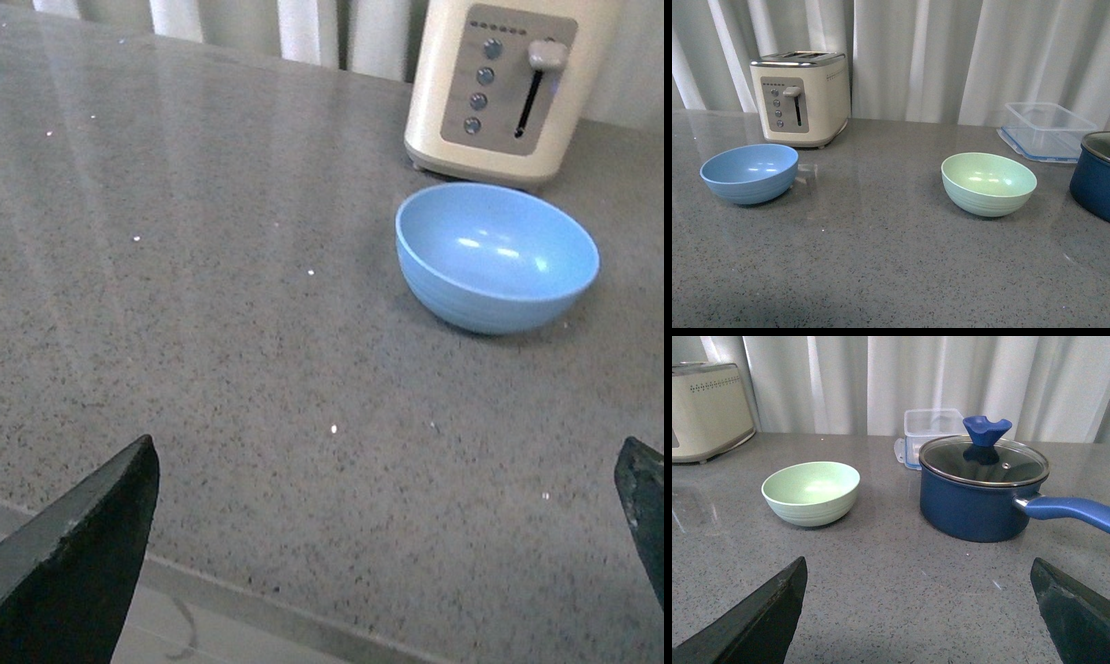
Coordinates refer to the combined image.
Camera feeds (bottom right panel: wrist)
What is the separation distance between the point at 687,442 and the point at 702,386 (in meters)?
0.118

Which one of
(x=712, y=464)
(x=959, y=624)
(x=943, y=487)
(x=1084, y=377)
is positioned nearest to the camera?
(x=959, y=624)

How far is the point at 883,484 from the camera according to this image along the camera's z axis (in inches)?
19.24

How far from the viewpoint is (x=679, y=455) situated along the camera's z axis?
0.559 metres

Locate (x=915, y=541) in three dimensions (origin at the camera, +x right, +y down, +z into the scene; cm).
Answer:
(3.1, 4.9, 34.9)

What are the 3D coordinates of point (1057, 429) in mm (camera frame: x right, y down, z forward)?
(430, -190, 699)

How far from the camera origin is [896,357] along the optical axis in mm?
641

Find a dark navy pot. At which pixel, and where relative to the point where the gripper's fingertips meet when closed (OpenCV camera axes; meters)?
(984, 492), offset (0.095, -0.035, 0.201)

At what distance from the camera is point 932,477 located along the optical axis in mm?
336

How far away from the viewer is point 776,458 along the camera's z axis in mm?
604

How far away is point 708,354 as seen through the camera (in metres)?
0.669

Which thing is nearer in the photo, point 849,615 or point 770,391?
point 849,615

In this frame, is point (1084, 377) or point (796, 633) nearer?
point (796, 633)

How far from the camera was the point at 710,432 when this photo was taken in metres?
0.575

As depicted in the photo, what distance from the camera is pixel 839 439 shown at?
71.9 centimetres

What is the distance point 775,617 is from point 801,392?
0.748 meters

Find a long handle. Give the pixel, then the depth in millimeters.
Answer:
(1069, 510), 254 millimeters

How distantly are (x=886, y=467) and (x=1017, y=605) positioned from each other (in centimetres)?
36.5

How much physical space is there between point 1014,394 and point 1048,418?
123 millimetres
